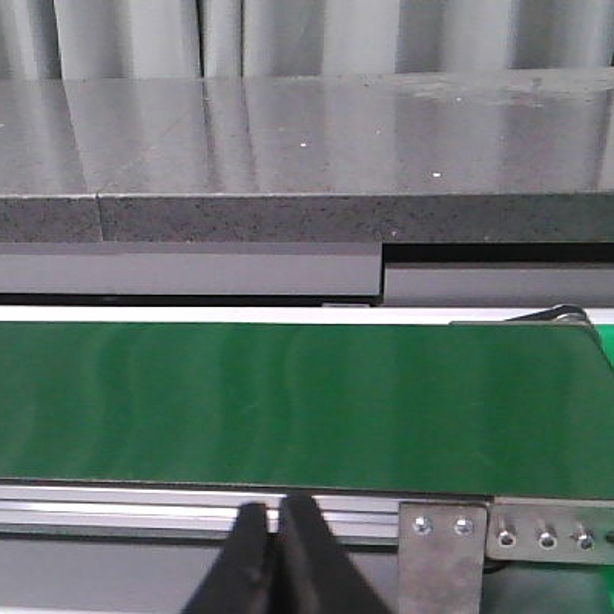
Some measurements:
| TCP to the metal bracket along tool axis | 0.153 metres |
| the metal bracket L-R distance from jaws | right by 0.062 metres |
